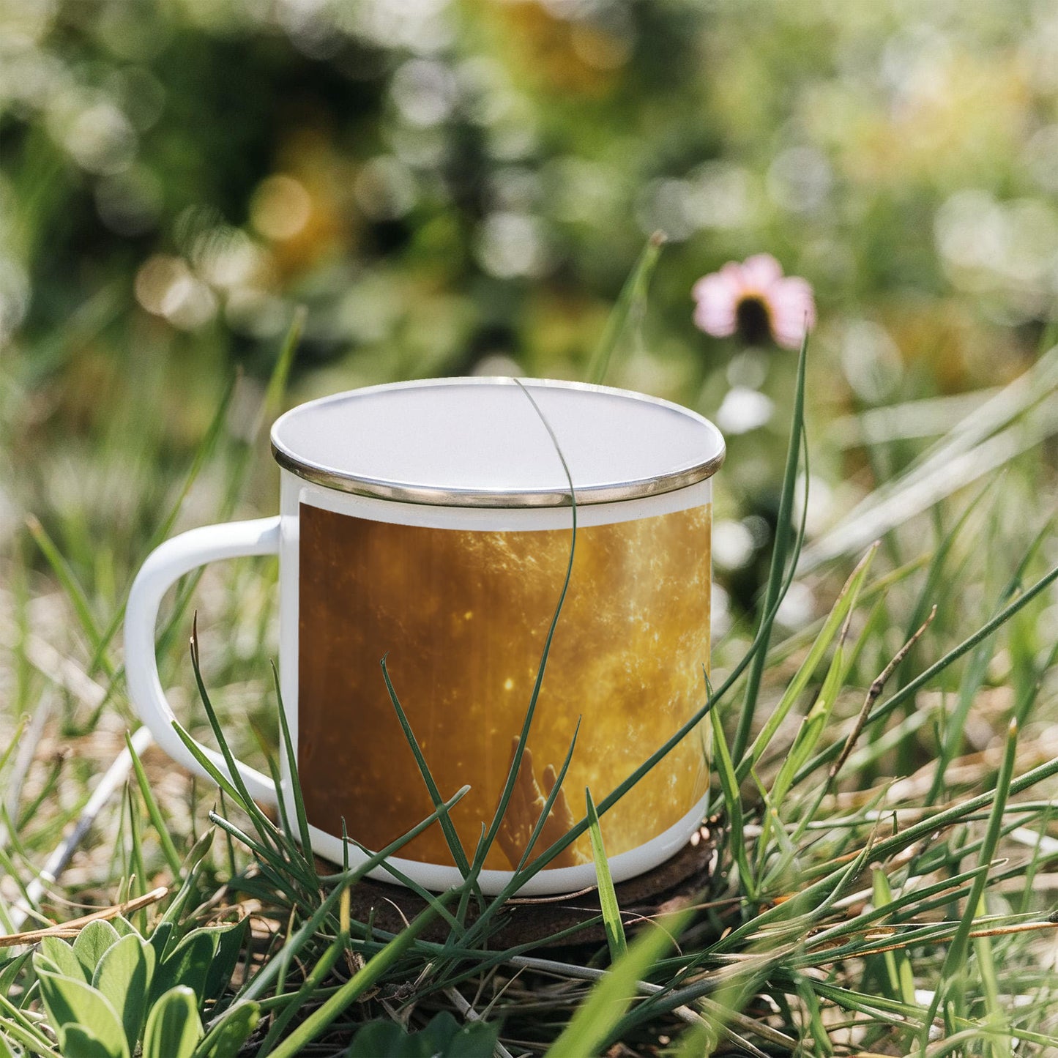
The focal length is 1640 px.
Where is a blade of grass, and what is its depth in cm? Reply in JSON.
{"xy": [537, 684], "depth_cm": 28.4}
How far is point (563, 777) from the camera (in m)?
0.290
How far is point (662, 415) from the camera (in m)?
0.347
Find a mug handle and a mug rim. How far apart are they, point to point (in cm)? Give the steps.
Mug handle: pixel (146, 623), depth ≈ 31.7 cm
Mug rim: pixel (506, 493), depth ≈ 29.1 cm
Difference across the image ≈ 7.4 cm
Depth difference = 31.7 − 29.1 = 2.6 cm
Straight-line distance = √(difference across the image² + depth difference²) = √(7.4² + 2.6²) = 7.8 cm
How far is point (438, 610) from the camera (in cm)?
29.6
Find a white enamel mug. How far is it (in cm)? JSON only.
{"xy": [476, 619], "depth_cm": 29.6}
